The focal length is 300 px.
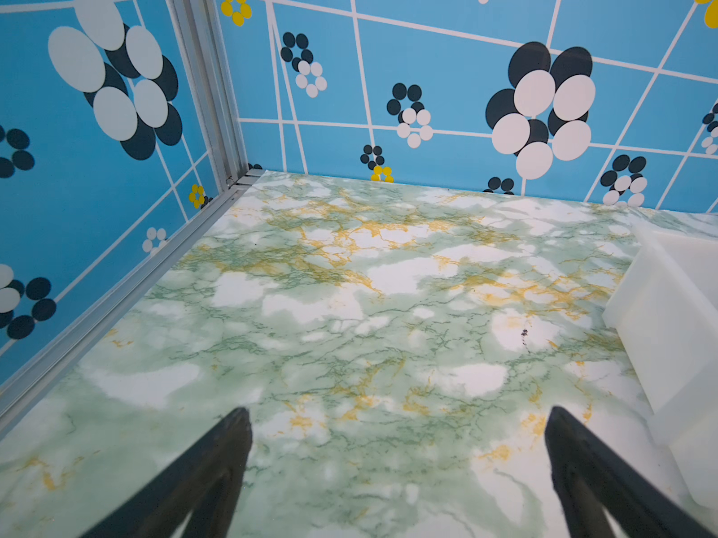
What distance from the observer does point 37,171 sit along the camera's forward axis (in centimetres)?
26.6

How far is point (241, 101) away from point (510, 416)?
0.498 metres

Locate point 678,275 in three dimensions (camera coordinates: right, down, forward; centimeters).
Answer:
(20.8, 0.5, 17.5)

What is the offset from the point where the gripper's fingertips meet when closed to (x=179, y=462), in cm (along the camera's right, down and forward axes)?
(-5.1, -0.4, -1.9)

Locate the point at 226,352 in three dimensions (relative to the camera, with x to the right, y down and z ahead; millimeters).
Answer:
(-98, 58, 245)

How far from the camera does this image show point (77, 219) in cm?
29.7

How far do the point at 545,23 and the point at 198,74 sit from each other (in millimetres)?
458

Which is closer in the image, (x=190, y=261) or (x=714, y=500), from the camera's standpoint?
(x=714, y=500)

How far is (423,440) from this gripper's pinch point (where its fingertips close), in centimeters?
11.2

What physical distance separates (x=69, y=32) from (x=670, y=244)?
523 mm

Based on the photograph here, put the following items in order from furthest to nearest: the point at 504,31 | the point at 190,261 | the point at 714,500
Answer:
the point at 504,31 > the point at 190,261 > the point at 714,500

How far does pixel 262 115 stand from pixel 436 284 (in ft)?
1.192

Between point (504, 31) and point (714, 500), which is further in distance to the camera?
point (504, 31)

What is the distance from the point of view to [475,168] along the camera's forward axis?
45.9 centimetres

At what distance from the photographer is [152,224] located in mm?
371

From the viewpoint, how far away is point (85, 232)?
30.4cm

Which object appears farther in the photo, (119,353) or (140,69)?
(140,69)

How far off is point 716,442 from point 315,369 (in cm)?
23.2

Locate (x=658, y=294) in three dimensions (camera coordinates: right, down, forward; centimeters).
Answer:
(21.1, 1.8, 19.1)

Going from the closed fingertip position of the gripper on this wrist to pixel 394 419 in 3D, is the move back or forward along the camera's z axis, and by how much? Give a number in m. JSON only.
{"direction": "forward", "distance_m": 0.104}

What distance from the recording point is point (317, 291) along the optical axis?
29.1cm

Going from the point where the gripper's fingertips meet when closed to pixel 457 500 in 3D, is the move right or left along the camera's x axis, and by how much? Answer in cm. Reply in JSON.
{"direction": "right", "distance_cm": 4.5}

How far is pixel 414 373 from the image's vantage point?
22.4 centimetres

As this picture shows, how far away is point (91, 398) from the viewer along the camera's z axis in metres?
0.224

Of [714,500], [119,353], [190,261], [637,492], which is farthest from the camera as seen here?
[190,261]

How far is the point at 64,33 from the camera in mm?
269

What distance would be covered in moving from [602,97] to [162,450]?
0.593 metres
